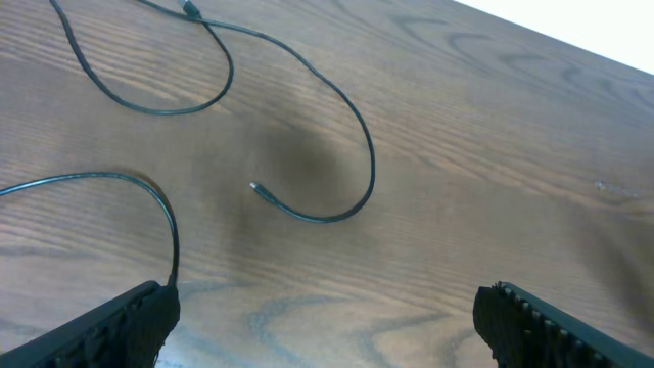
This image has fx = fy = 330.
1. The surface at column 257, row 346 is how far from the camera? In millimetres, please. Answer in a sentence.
The estimated depth of the surface at column 257, row 346 from the camera is 308 mm.
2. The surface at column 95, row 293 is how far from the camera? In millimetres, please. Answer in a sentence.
The depth at the surface at column 95, row 293 is 289 mm.
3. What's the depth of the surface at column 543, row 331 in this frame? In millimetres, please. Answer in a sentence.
The estimated depth of the surface at column 543, row 331 from the camera is 74 mm.
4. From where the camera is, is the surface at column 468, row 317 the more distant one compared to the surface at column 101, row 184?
yes
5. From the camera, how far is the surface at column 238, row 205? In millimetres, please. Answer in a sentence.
The distance from the camera to the surface at column 238, row 205 is 351 mm.
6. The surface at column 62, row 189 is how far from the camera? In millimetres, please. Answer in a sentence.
The surface at column 62, row 189 lies at roughly 312 mm from the camera.
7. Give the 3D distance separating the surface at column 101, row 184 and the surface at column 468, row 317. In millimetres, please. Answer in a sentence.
Between the surface at column 101, row 184 and the surface at column 468, row 317, the distance is 414 mm.
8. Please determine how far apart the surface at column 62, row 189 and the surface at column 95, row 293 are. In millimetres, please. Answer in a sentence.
Measured in 3D, the distance from the surface at column 62, row 189 to the surface at column 95, row 293 is 105 mm.
